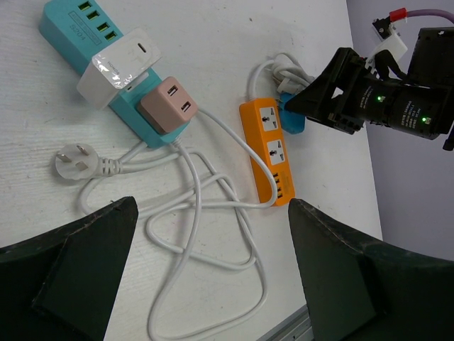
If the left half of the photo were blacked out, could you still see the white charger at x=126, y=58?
No.

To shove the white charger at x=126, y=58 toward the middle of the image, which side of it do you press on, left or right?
Left.

